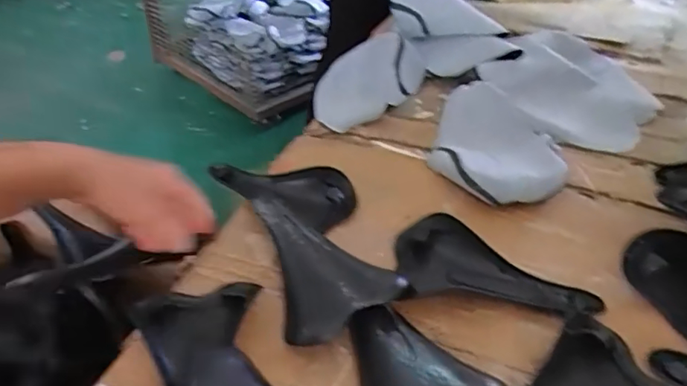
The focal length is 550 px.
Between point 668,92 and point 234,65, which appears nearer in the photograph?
point 668,92

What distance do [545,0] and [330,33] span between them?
972 mm

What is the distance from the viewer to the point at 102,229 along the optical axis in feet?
3.422

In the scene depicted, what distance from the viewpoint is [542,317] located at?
667 mm

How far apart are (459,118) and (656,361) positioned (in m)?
0.518

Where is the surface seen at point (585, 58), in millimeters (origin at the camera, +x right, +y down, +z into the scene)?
(465, -260, 1075)

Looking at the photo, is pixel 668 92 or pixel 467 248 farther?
pixel 668 92

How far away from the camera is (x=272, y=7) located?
2.236 meters

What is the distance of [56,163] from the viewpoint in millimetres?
407

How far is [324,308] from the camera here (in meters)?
0.624

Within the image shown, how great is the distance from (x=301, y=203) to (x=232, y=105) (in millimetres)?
1534

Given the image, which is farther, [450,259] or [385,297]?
[450,259]

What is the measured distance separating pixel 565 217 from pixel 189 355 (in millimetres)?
557

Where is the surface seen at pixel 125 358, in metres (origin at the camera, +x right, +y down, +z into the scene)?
(-0.250, 0.190, 0.626)

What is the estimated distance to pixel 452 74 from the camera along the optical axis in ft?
3.547

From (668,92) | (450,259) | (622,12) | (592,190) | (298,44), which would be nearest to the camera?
(450,259)

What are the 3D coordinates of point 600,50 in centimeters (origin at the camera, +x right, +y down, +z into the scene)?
(51.0, -28.4, 111.1)

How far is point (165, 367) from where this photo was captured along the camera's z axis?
1.970 ft

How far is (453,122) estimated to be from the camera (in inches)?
39.71

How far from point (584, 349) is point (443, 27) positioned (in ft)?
2.234

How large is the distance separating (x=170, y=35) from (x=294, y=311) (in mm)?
2025

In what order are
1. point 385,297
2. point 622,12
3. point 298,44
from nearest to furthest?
1. point 385,297
2. point 622,12
3. point 298,44

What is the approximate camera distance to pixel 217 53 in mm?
2170
